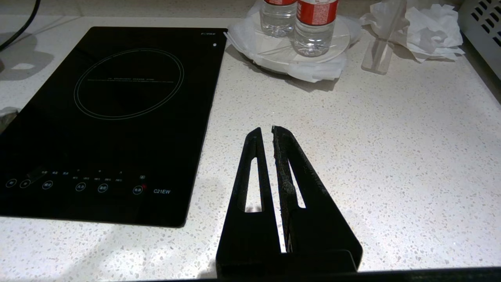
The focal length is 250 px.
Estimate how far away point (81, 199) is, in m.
0.31
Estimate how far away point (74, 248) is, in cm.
28.0
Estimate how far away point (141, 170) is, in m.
0.33
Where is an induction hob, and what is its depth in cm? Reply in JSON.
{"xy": [101, 141], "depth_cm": 36.1}
